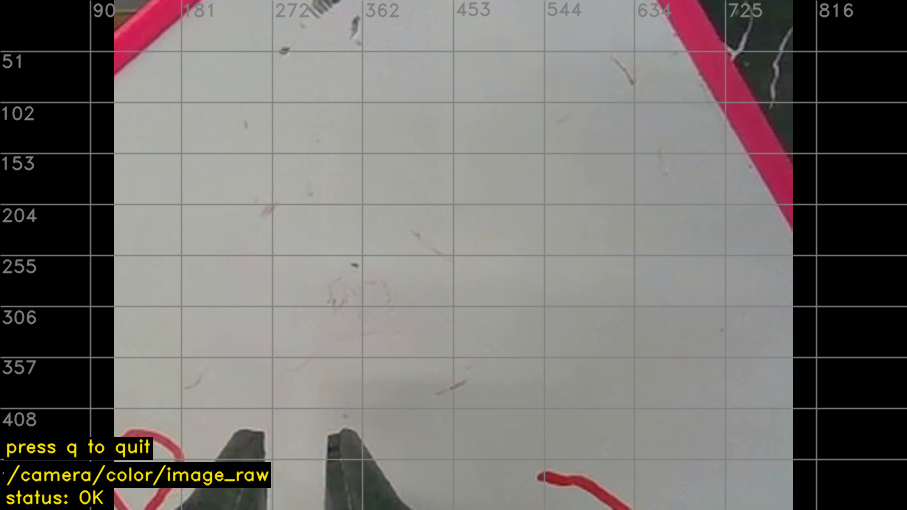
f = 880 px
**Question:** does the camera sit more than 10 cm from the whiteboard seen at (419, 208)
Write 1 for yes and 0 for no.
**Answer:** 1

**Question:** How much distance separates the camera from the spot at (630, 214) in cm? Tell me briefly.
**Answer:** Around 18.7 cm.

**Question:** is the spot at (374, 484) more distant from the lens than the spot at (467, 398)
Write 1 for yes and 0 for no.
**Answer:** 0

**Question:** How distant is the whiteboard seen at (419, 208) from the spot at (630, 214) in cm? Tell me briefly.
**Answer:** 4.3 cm

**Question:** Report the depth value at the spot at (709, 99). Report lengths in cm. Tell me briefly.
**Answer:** Maybe 18.1 cm.

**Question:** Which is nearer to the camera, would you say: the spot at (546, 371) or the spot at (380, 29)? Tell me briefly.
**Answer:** The spot at (380, 29) is in front.

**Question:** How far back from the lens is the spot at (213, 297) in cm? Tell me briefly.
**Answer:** Looks like 18.1 cm.

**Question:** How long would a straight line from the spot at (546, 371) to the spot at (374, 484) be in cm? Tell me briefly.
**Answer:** Looks like 8.6 cm.

